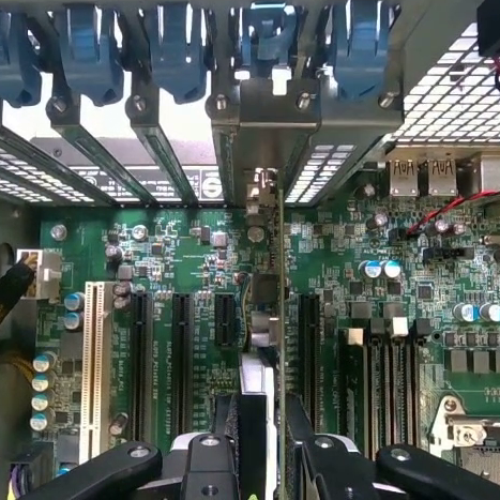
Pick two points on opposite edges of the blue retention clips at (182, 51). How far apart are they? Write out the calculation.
Physical size ≈ 1.2 cm
Endpoints: (151, 55), (203, 50)
Size in pixels = √((203 - 151)² + (55 - 50)²) = 52 px
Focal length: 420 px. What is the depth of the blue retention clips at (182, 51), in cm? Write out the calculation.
Distance from the camera = focal length · physical size / size in pixels = 420 · 1.2 / 52 = 9.7 cm
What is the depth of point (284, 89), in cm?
10.4
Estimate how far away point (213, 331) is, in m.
0.209
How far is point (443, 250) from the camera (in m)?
0.199
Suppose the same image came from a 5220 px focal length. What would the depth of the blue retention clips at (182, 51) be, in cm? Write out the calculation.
Distance from the camera = focal length · physical size / size in pixels = 5220 · 1.2 / 52 = 120.5 cm
